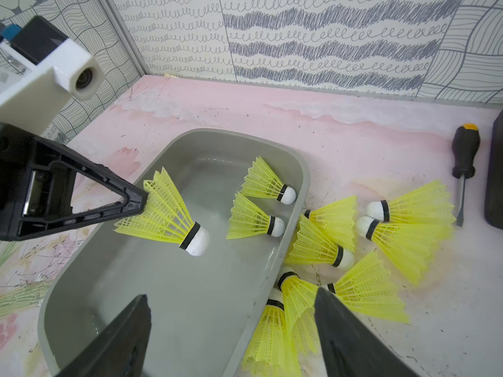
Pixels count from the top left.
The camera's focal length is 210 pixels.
To measure how far the screwdriver near <467, 140> is from the gripper, holding the tape's zero end at the gripper, which way would the tape run as seen from the camera, left or right?
A. left
B. right
Answer: B
To slide the screwdriver near <467, 140> away from the yellow-green shuttlecock near <251, 221>, which way do I push it, right or left, from the camera's view?
A. left
B. right
Answer: B
